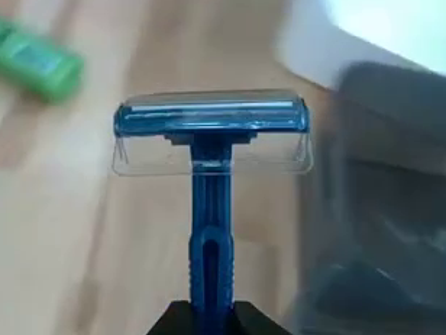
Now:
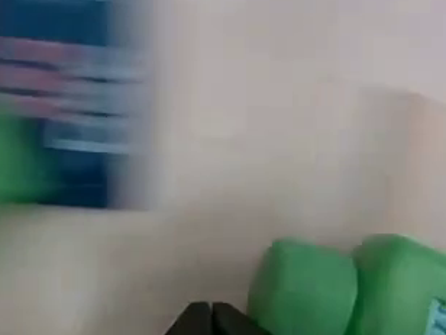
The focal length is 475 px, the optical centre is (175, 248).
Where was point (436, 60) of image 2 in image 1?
out of view
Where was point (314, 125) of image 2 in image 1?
out of view
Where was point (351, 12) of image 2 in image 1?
out of view
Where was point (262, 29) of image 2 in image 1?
out of view
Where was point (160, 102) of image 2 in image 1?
out of view
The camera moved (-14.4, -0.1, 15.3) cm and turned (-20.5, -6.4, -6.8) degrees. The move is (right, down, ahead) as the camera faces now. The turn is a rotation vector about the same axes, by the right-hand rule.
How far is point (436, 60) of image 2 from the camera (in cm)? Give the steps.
Same point in image 1: out of view, so can't triangulate
Depth by eye: about 11.9 cm
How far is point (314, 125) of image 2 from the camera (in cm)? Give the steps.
Same point in image 1: out of view, so can't triangulate
Depth by eye: about 11.6 cm
